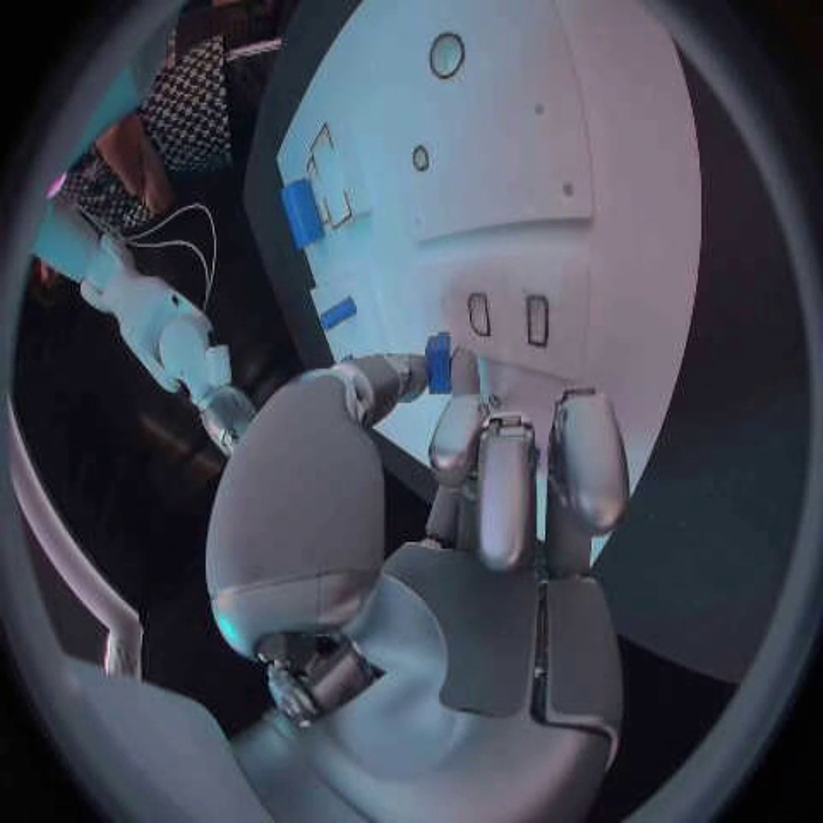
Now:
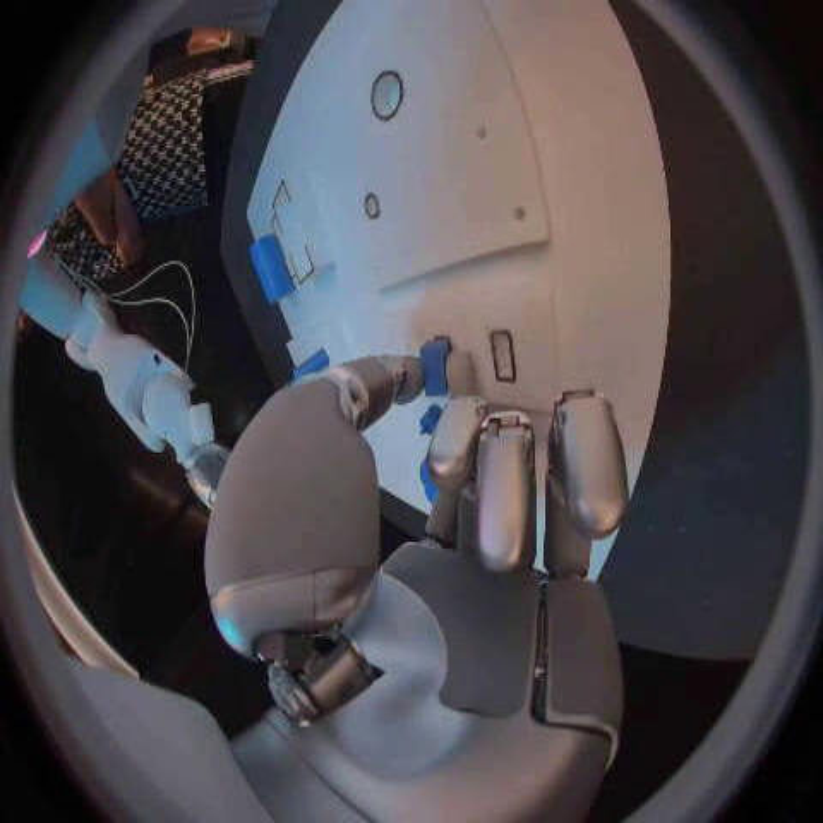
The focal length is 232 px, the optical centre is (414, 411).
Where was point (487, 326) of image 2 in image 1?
[525, 290]
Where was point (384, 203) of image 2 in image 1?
[434, 157]
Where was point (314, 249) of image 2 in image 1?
[353, 195]
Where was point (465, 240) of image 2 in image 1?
[513, 205]
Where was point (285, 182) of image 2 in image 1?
[328, 126]
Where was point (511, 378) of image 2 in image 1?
[543, 343]
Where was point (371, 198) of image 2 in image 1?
[420, 150]
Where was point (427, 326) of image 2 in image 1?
[465, 284]
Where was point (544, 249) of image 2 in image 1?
[587, 226]
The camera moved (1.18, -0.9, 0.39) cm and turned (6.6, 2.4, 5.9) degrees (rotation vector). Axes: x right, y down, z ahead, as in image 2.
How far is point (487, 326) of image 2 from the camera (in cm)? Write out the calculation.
Same point in image 1: (525, 290)
Lens distortion: too large to triangulate
Estimated depth ≈ 11.0 cm
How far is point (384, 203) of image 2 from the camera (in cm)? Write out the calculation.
Same point in image 1: (434, 157)
Lens distortion: too large to triangulate
Estimated depth ≈ 10.7 cm
